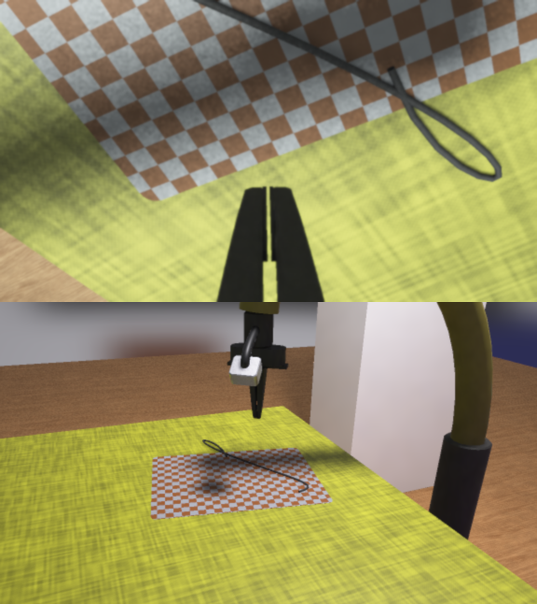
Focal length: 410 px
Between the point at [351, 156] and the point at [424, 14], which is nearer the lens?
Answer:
point at [424, 14]
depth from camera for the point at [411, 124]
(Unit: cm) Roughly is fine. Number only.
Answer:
20
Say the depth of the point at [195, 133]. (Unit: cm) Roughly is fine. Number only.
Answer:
20
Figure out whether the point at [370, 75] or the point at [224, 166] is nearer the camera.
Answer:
point at [370, 75]
